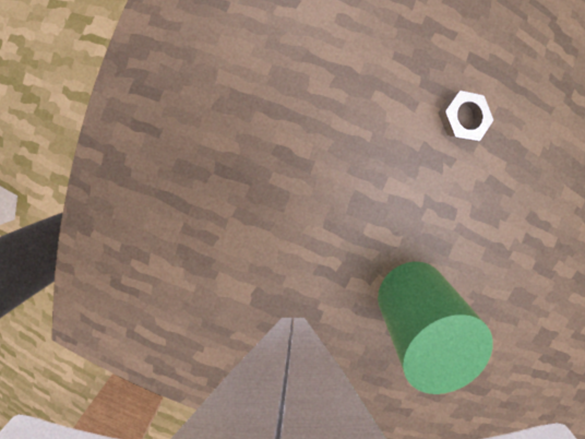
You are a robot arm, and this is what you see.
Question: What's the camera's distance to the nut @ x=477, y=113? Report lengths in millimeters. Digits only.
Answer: 227

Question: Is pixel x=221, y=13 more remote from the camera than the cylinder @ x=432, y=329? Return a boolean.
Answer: True

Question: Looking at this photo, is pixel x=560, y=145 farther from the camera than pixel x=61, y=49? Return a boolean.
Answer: False

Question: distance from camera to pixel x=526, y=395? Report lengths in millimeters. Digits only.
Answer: 289

